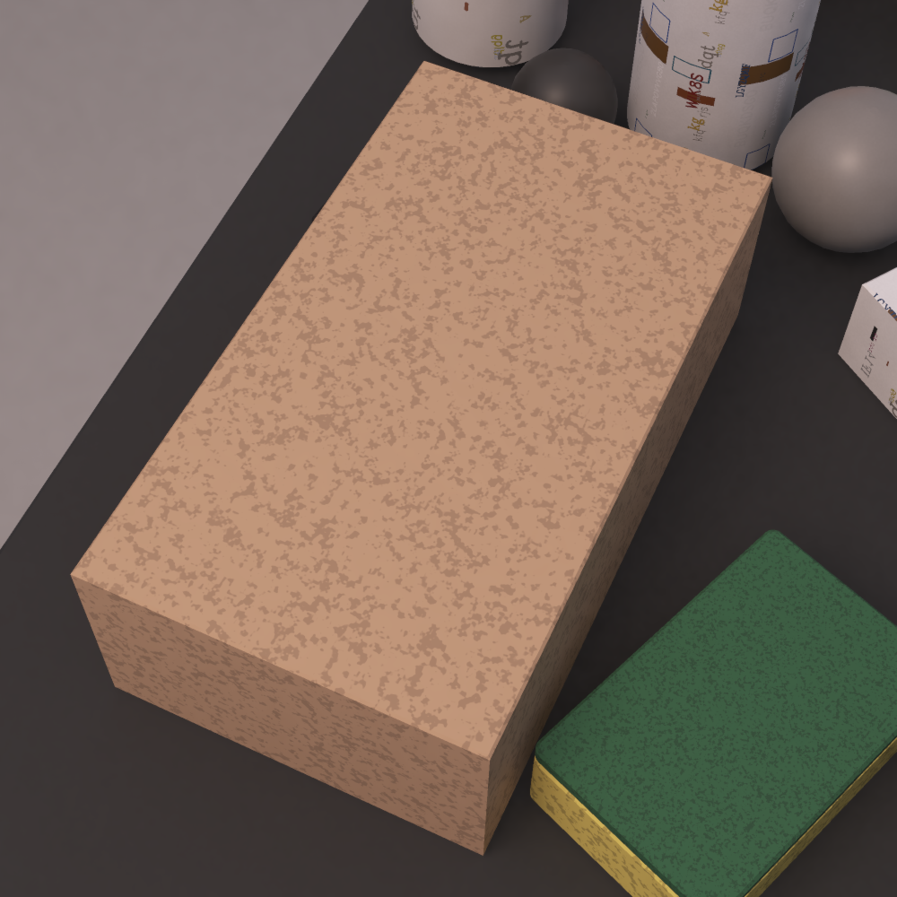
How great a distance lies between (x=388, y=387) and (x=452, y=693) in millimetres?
95

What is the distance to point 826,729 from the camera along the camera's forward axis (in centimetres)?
42.9

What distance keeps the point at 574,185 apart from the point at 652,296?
0.049m

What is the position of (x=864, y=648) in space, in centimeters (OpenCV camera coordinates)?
(11.6, 5.6, 44.2)

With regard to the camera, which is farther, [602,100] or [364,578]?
[602,100]

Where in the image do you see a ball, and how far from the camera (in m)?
(840, 169), 0.525 m

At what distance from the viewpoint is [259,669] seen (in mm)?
408

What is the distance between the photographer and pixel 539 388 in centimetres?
44.7

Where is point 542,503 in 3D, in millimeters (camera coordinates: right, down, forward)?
(25, 15, 426)

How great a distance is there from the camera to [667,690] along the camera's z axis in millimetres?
435

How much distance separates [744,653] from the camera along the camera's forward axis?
0.441 metres

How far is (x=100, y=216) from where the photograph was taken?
172.1cm

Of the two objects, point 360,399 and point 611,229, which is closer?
point 360,399

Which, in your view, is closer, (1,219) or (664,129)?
(664,129)

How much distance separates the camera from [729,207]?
48.5 cm

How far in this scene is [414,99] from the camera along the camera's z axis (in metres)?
0.510

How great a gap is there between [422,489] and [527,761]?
91 mm

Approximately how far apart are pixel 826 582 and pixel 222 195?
4.493ft
